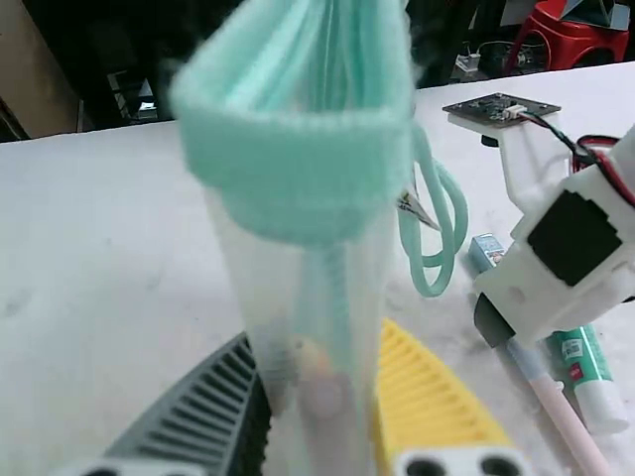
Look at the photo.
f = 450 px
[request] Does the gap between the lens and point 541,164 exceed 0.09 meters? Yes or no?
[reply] Yes.
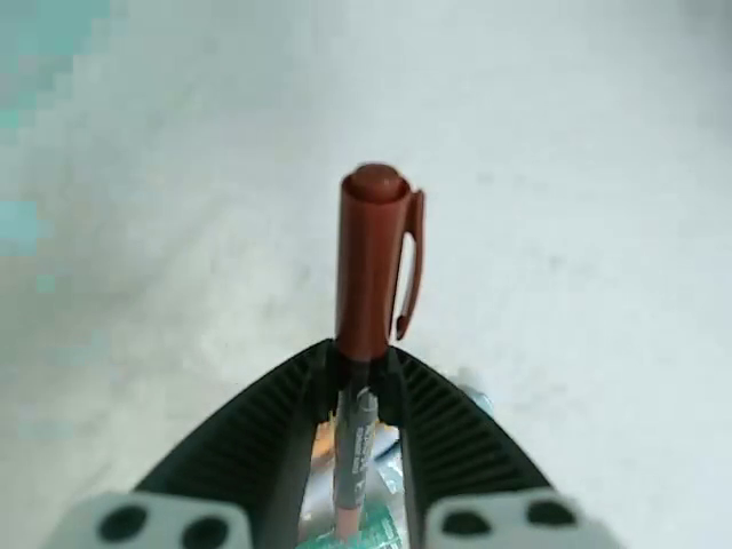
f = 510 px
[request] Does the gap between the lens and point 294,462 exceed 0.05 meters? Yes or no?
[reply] Yes.
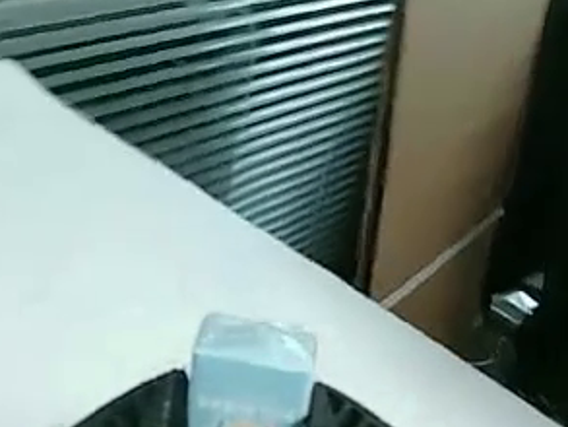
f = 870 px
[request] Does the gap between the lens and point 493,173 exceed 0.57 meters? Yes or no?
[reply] Yes.
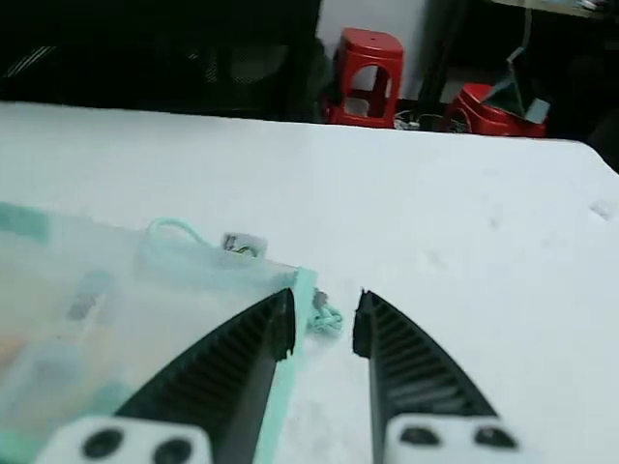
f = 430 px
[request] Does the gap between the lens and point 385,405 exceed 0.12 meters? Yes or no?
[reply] No.
